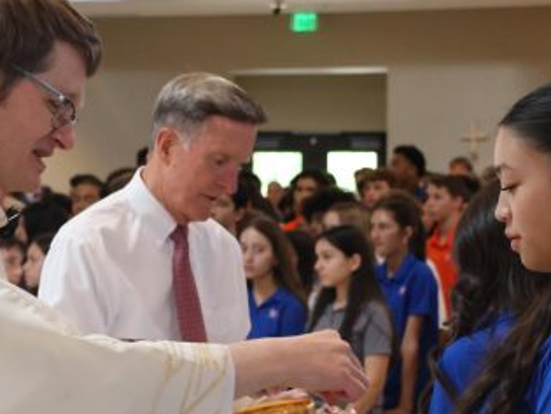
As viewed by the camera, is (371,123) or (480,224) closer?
(480,224)

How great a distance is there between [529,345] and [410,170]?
11.2m

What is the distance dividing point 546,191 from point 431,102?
15954 mm

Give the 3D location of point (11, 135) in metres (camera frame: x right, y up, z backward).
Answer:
(-0.40, 0.11, -2.38)

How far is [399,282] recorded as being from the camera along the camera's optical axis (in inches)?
288

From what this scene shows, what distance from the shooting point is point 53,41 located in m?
2.40

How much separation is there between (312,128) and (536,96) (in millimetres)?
17836

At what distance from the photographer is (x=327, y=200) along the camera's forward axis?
9906 millimetres

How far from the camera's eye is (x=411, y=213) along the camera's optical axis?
7505mm

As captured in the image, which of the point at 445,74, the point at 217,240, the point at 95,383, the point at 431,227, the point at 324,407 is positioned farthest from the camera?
the point at 445,74

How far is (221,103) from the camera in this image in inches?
157

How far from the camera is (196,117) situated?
3999 millimetres

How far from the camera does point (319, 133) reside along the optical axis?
2003 centimetres

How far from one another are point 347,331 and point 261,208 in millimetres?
3030

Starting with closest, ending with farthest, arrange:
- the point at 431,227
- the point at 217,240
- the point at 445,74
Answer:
the point at 217,240 < the point at 431,227 < the point at 445,74

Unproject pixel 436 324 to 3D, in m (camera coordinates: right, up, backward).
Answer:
(0.74, -0.54, -7.20)

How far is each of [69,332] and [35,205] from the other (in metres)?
7.30

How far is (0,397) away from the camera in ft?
7.04

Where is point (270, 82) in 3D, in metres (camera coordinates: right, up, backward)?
(-0.07, 1.59, -20.21)

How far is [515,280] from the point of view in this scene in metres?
2.74

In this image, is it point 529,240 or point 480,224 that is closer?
point 529,240

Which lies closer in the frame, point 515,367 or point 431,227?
point 515,367

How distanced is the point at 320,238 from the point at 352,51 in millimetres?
11906
